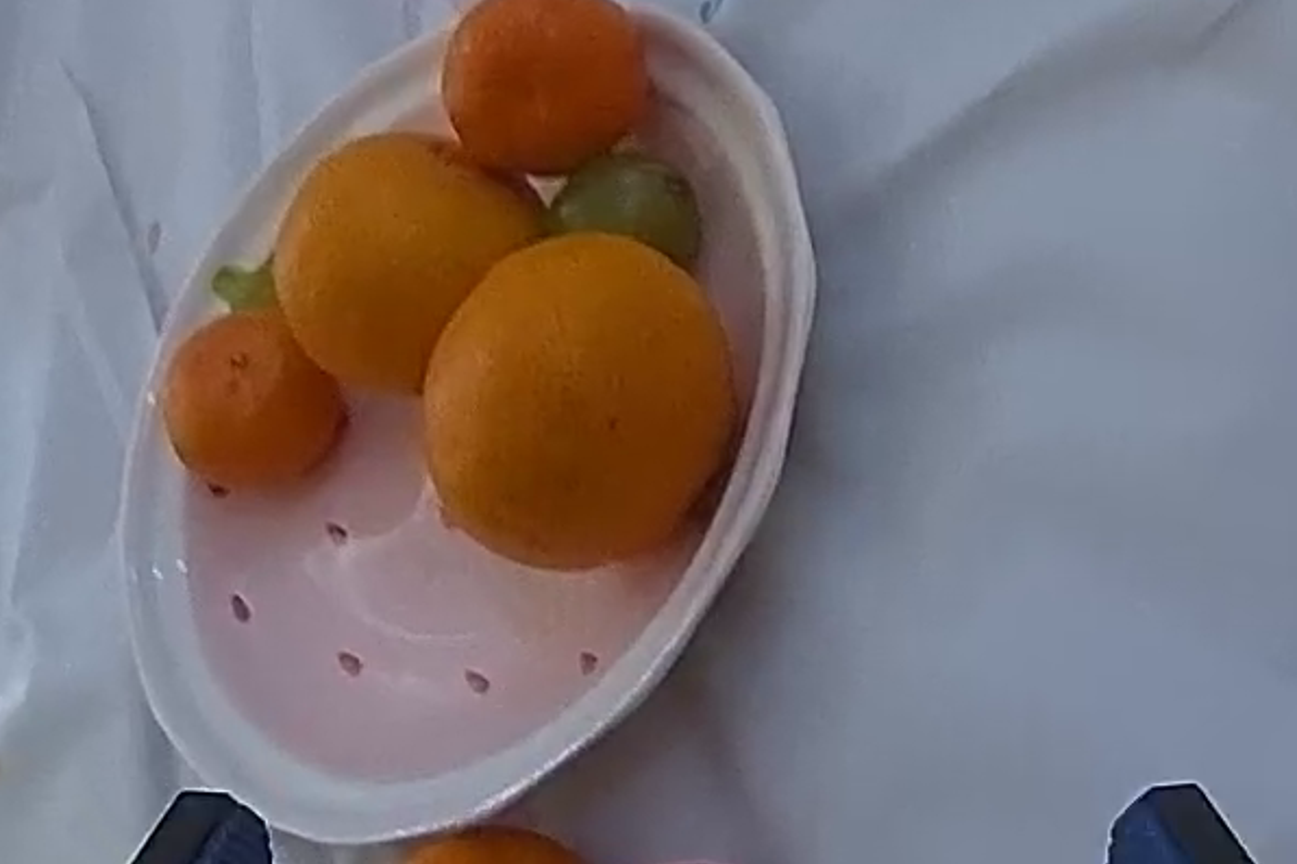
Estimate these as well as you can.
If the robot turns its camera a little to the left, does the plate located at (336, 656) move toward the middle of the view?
yes
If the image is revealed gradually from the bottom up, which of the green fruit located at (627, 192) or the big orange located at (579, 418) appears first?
the big orange
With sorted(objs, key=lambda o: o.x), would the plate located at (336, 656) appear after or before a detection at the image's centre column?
before
